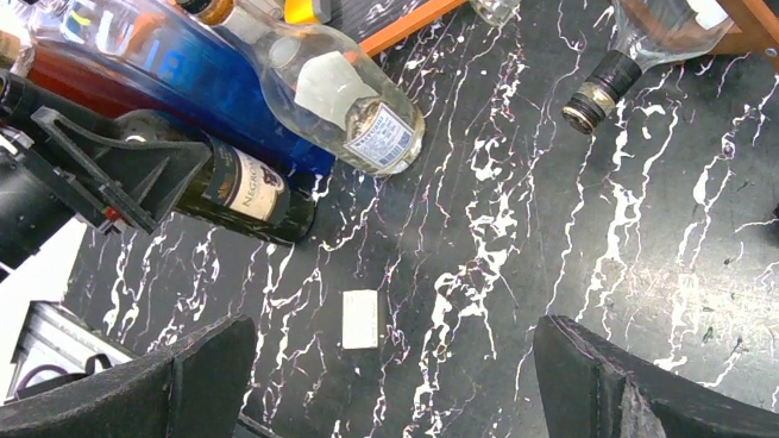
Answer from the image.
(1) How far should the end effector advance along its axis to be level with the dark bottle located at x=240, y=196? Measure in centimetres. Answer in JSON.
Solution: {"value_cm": 26.0}
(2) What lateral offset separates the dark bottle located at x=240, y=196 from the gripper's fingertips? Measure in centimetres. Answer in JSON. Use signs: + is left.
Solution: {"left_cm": 15.0}
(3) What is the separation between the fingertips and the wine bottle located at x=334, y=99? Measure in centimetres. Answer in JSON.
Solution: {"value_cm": 30.3}
